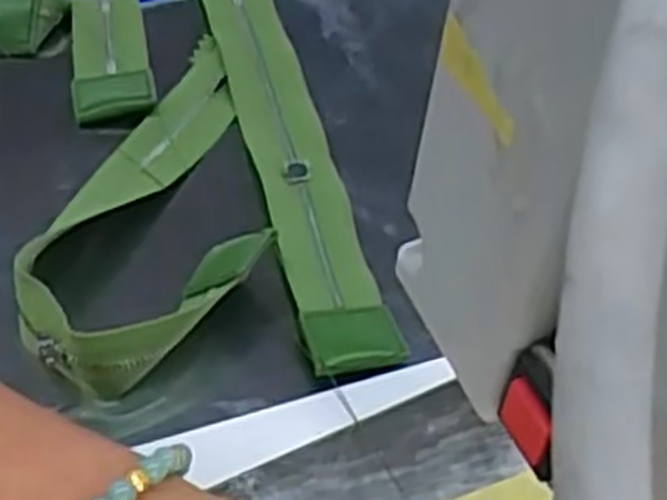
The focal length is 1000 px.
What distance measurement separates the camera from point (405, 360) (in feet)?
1.135

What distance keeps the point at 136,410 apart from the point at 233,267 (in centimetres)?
6.0

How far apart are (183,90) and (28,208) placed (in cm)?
8.9

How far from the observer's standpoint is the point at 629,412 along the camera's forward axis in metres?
0.083

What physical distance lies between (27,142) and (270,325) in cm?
13.2

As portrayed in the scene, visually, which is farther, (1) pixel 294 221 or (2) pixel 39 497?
(1) pixel 294 221

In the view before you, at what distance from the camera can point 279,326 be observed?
0.361 m

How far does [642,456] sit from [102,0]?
0.430 metres

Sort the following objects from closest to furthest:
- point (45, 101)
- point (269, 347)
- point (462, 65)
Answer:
point (462, 65), point (269, 347), point (45, 101)

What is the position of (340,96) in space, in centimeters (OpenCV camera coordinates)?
(0.3, -6.6, 43.9)

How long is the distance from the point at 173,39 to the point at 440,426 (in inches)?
8.93

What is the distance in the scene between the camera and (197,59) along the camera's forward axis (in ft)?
1.449

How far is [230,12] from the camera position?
0.466 metres

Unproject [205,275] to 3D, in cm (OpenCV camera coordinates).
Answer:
(-4.5, 0.9, 35.0)

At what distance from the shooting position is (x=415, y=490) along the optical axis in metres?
0.314

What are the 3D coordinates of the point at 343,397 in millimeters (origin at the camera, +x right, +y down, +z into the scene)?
(3, 50, 335)

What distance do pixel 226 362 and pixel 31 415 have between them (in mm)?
98

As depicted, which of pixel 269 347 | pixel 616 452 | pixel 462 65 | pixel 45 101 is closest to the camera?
pixel 616 452

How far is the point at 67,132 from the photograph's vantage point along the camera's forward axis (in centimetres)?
41.0

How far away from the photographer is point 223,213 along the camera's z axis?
15.39 inches

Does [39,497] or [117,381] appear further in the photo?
[117,381]

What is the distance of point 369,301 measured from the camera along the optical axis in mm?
360

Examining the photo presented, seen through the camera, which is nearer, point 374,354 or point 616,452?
point 616,452
